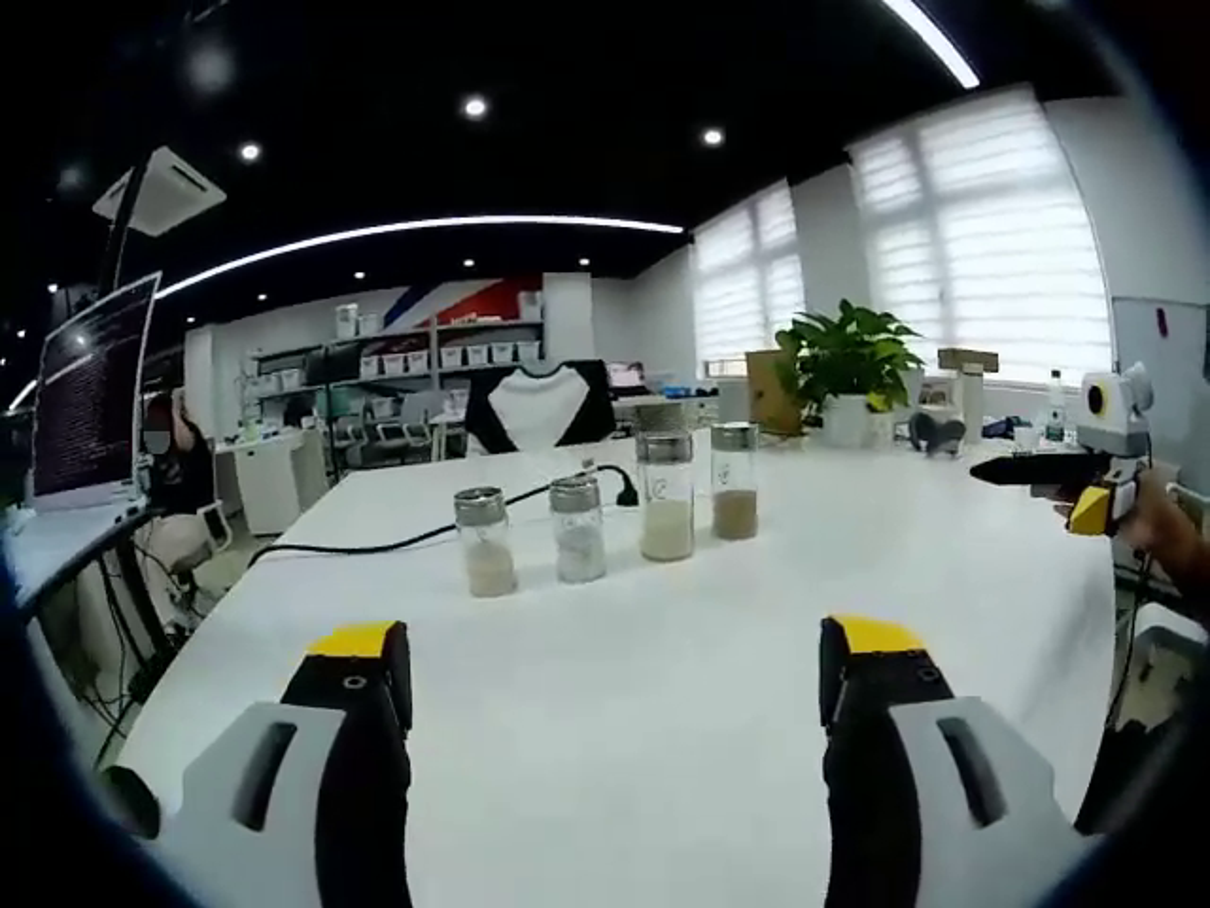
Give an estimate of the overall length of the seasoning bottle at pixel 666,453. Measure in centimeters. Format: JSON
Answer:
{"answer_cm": 12.2}
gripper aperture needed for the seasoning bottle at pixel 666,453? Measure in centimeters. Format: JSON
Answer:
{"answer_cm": 4.7}
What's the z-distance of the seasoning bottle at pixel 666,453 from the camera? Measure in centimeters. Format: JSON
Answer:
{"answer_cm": 35.9}
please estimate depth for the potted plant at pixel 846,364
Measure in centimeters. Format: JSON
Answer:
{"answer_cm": 81.4}
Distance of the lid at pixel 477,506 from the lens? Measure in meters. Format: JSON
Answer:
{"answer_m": 0.305}
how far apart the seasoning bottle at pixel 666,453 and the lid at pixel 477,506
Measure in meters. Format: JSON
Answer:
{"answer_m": 0.171}
